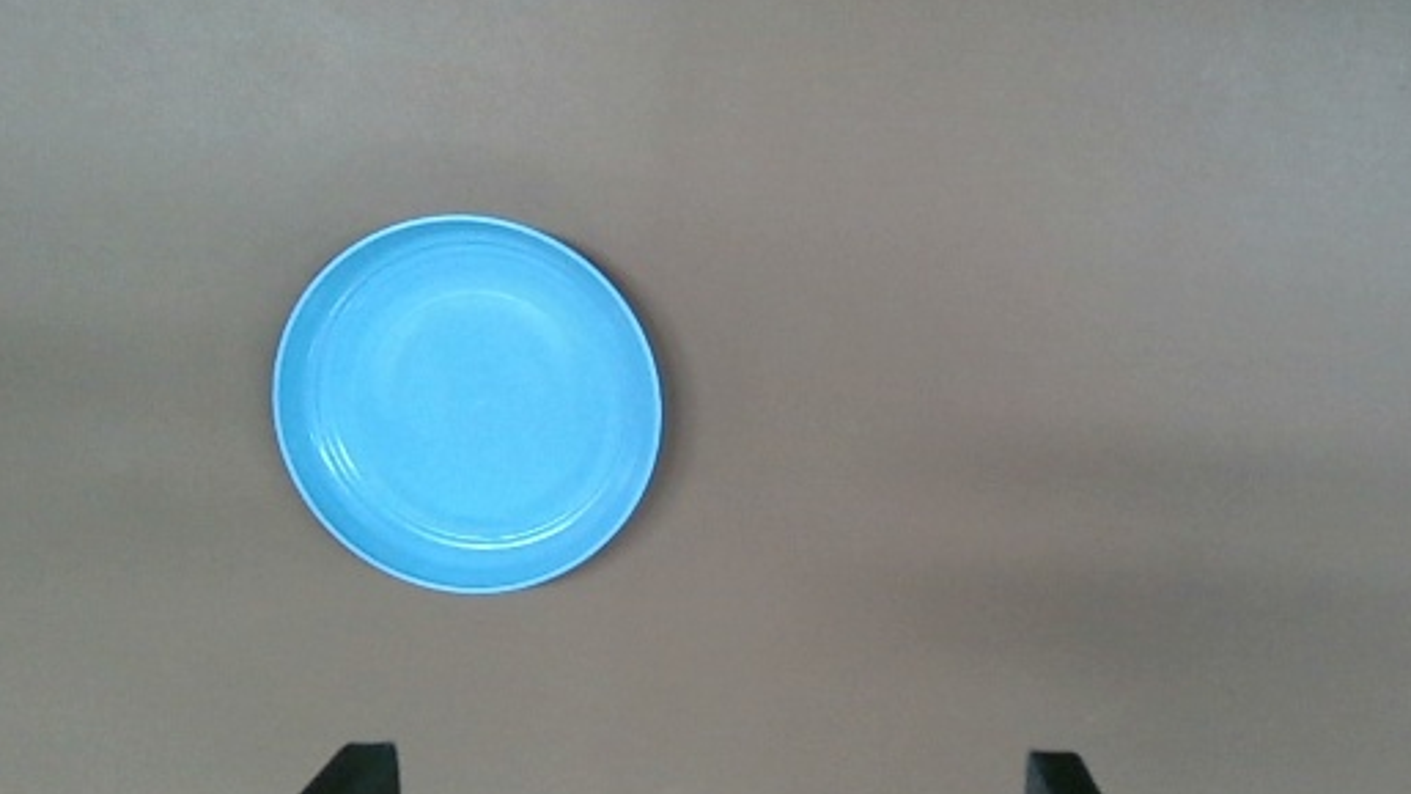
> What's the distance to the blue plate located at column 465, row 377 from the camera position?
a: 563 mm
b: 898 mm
a
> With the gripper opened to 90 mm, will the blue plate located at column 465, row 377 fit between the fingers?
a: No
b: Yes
a
